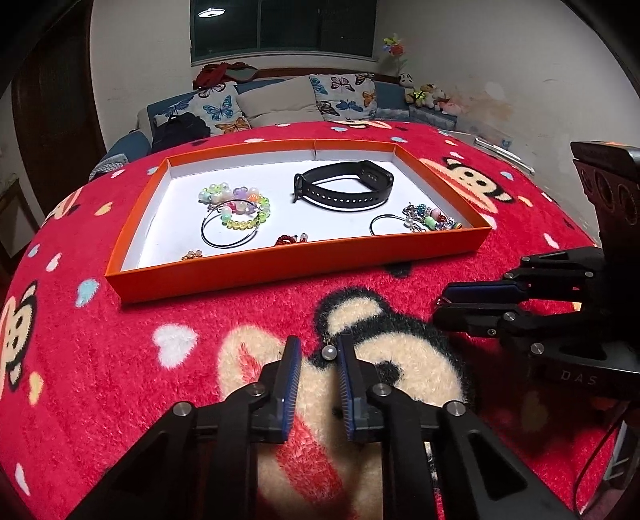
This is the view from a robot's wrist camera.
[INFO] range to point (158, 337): 12 cm
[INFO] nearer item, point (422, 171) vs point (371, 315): point (371, 315)
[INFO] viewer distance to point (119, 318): 13 cm
